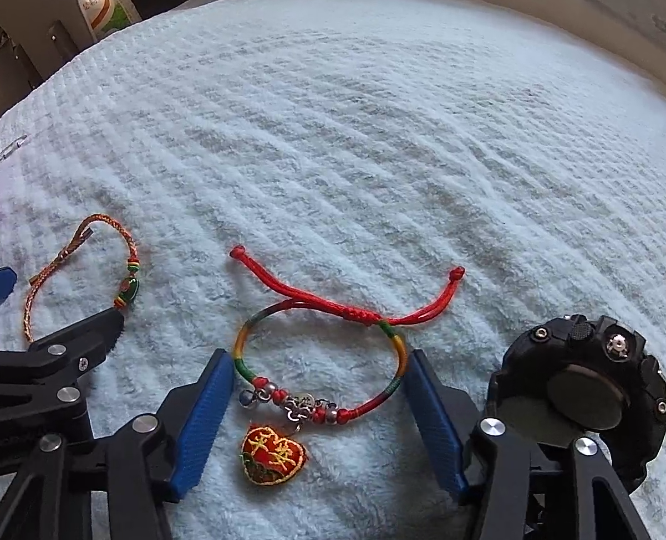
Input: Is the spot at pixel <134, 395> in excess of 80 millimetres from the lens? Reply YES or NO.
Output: YES
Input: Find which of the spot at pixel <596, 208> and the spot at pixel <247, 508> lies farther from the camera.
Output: The spot at pixel <596, 208>
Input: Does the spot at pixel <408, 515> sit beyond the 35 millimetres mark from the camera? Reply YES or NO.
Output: YES
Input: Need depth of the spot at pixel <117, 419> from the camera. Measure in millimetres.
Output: 99 millimetres
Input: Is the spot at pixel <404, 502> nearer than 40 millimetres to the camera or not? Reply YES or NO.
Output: NO
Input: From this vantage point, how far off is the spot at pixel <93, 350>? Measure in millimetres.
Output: 101 millimetres
